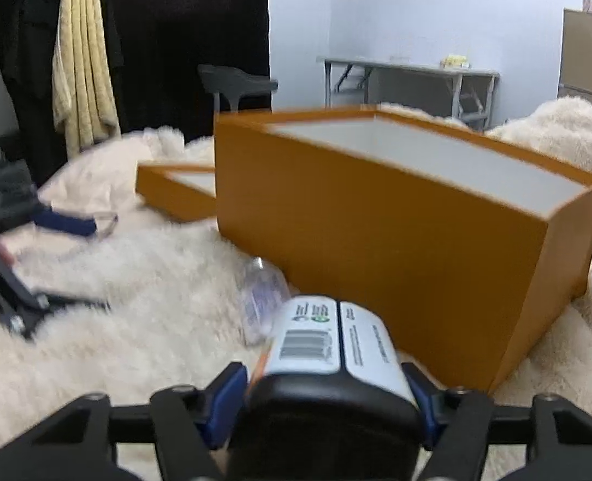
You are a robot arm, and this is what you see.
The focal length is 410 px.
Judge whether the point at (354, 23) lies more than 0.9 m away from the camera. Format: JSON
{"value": true}
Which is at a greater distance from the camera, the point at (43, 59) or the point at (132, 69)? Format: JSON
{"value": "point at (132, 69)"}
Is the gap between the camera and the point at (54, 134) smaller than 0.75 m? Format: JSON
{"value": false}
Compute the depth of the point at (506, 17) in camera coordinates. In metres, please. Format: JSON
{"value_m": 1.48}
